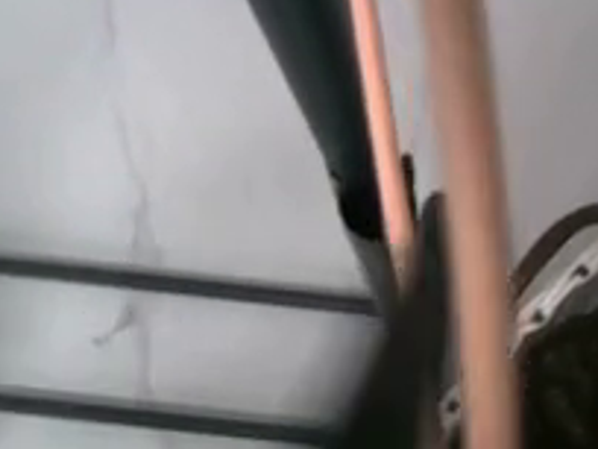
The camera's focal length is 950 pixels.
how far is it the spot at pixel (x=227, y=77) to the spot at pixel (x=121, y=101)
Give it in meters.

0.119 meters

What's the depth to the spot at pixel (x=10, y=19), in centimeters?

117.3 centimeters

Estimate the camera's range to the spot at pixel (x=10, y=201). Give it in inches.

44.2 inches

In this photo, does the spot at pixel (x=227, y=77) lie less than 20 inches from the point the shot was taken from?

No

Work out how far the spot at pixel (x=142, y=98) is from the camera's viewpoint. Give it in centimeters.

112.9 centimeters

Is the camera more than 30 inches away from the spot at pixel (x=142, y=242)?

Yes

